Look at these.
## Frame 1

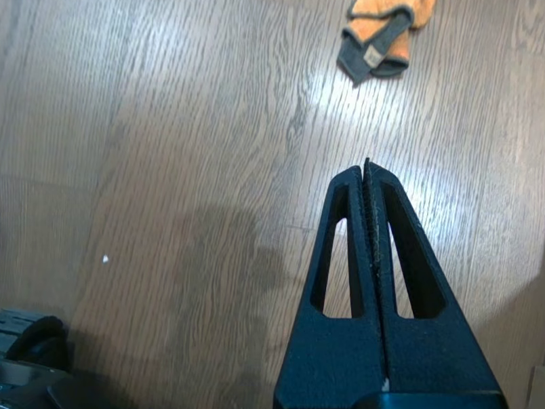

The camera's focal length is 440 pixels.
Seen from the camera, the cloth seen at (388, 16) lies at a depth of 527 millimeters.
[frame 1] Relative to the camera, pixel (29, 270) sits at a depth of 608 millimeters.
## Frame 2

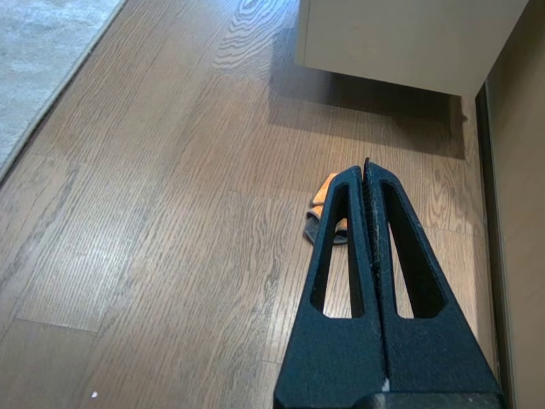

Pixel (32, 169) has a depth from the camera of 860 millimeters.
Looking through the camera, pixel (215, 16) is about 1125 millimeters away.
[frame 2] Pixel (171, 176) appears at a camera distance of 857 millimeters.
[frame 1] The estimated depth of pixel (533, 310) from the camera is 544 millimeters.
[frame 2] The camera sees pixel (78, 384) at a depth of 664 millimeters.
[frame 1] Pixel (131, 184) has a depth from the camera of 598 millimeters.
